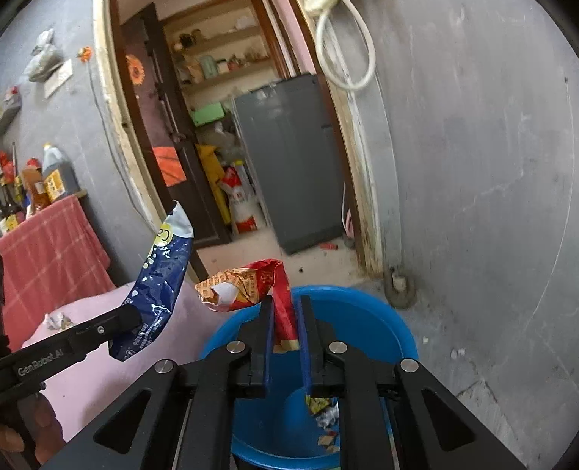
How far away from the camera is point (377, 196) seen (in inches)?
30.08

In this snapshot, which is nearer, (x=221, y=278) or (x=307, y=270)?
(x=221, y=278)

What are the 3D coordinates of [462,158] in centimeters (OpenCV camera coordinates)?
(38.2, -17.1, 39.0)

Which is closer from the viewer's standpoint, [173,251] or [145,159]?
[173,251]

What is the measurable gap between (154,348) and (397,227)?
0.841m

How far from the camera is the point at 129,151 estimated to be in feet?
1.948

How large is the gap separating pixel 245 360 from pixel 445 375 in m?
0.697

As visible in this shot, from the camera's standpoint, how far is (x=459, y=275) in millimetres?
507

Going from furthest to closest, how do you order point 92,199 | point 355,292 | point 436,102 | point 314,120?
point 314,120
point 92,199
point 436,102
point 355,292

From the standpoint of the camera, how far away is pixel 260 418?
31.8cm

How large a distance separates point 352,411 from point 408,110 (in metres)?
0.685

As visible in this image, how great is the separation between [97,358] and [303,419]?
38.9cm

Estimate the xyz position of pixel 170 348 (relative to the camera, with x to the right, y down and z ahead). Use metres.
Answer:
(-0.147, 0.140, 0.235)

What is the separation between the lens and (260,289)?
0.389 ft

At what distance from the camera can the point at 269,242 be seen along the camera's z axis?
4.790 ft

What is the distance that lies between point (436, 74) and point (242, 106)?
797 mm

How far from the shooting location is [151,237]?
71.7 cm

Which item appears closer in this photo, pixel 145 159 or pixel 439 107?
pixel 439 107

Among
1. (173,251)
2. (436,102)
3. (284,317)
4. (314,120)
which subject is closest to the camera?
(284,317)

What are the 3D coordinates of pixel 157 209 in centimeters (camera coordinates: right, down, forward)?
(-44.8, -9.0, 70.4)

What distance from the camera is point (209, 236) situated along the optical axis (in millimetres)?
1599

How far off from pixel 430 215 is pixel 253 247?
109.7 centimetres

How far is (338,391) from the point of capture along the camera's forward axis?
0.062 meters
